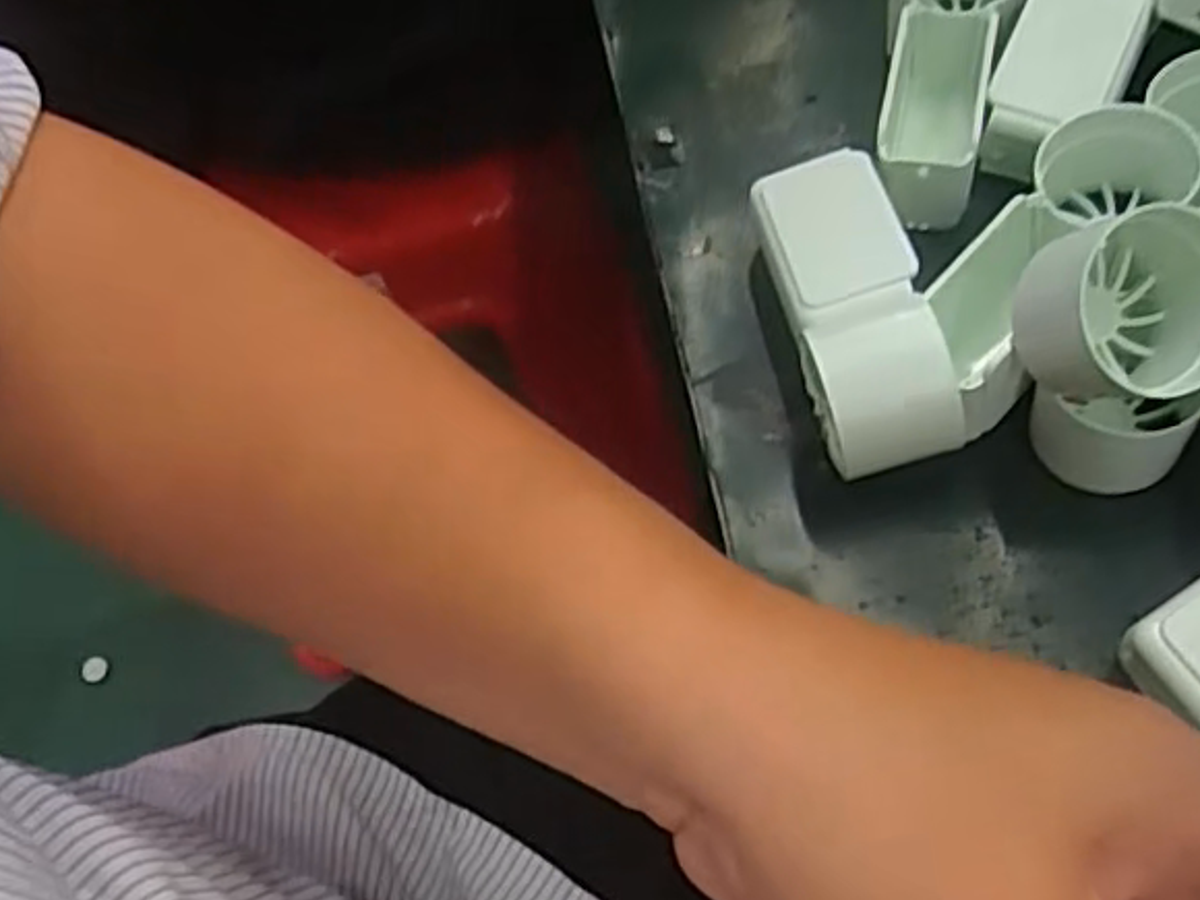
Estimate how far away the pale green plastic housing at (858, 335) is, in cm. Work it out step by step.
Opposite edges: (810, 160), (910, 464)
Real span ≈ 8.4 cm
Apparent span = √((910 − 810)² + (464 − 160)²) = 320 px
Focal length ≈ 1170 px
Depth = focal length × real span / apparent span = 1170 × 8.4 / 320 = 30.7 cm
